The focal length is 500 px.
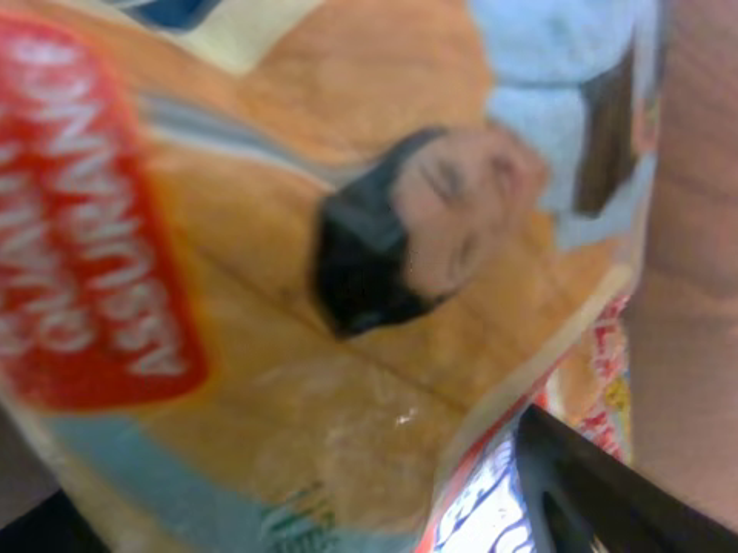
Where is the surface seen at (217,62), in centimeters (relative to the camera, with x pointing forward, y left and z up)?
(8.1, 2.5, 3.6)

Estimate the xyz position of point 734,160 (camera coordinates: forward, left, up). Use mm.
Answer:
(199, -138, 44)

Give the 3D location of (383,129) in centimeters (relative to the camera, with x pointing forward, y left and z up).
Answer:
(9.7, -0.3, 2.9)

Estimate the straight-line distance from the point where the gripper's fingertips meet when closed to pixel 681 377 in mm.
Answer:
183

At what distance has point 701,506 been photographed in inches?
10.38

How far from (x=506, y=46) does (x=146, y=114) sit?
8.3 centimetres

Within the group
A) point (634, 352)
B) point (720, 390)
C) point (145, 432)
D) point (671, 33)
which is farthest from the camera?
point (720, 390)

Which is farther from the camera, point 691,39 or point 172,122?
point 691,39

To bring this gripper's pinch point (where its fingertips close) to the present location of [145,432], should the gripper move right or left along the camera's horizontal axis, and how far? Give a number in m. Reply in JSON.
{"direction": "left", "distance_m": 0.025}

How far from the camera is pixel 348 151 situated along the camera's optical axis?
93 millimetres

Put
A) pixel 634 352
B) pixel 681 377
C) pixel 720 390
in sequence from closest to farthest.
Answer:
1. pixel 634 352
2. pixel 681 377
3. pixel 720 390

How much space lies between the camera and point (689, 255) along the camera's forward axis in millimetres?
196

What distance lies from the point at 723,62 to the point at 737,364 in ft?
0.470

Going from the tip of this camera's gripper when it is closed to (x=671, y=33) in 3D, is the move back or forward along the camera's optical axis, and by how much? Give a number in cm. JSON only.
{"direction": "forward", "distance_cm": 6.4}

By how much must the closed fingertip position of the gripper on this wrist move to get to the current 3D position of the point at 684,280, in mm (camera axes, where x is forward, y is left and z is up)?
(104, -127, 33)

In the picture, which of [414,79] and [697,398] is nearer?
[414,79]

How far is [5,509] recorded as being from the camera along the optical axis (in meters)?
0.081

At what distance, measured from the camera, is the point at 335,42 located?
0.093m

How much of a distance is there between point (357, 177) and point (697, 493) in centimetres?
26.2

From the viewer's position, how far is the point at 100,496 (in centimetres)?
7.0

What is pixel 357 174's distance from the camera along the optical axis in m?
0.093

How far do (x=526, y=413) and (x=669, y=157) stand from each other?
0.120 m

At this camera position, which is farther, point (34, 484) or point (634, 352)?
point (634, 352)

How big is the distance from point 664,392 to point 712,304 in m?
0.042

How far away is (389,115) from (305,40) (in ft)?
0.069

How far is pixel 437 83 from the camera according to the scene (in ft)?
0.342

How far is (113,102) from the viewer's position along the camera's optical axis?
0.067 metres
